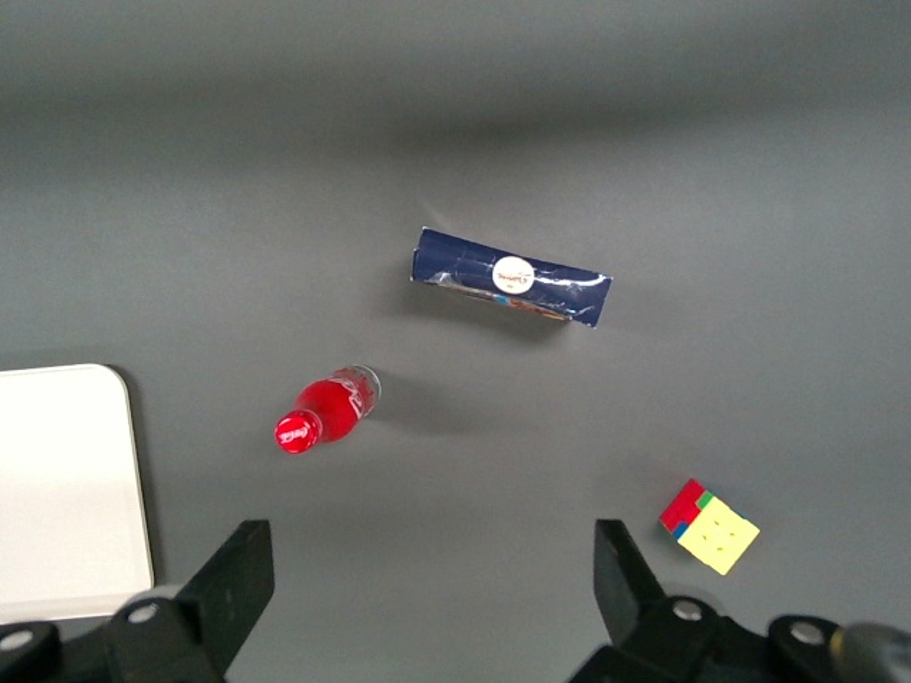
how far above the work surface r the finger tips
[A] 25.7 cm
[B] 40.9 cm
B
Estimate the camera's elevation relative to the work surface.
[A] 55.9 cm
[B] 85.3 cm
A
